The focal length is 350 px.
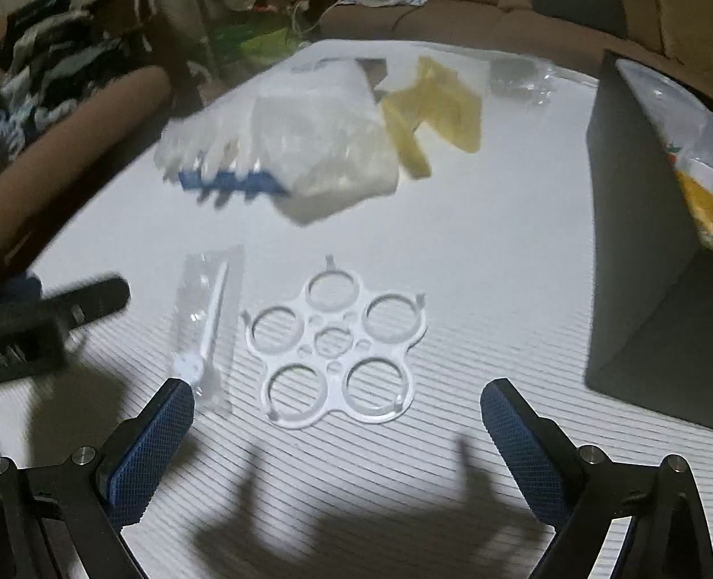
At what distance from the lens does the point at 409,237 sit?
25.3 centimetres

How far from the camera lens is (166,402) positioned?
3.47 inches

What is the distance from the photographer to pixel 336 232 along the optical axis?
0.864 feet

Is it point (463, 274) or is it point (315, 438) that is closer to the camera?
point (315, 438)

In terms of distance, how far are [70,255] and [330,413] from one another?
0.335 m

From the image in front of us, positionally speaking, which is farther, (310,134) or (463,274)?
(310,134)

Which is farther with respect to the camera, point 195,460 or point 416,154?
point 416,154

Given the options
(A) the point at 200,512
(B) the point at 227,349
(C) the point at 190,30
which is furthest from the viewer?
(C) the point at 190,30

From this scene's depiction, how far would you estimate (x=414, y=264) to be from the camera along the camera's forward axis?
0.238 metres

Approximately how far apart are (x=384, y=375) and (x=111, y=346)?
0.666 feet

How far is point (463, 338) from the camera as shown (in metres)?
0.201

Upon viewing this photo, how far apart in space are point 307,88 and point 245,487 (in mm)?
356

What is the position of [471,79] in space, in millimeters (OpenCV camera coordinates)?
(169, -297, 423)

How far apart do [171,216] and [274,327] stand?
179mm

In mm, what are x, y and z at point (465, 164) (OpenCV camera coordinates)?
(102, -114, 302)

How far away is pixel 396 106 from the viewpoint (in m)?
0.310

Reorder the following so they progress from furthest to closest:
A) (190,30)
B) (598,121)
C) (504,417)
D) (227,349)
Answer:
(190,30)
(598,121)
(227,349)
(504,417)

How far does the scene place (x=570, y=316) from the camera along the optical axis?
0.654 ft

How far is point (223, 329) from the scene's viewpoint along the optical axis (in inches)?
8.73

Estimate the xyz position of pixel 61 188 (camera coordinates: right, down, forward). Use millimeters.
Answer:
(-693, -232, 593)

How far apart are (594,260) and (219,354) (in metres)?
0.275

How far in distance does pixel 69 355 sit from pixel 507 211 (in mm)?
377

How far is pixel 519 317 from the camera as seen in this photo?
0.204 meters
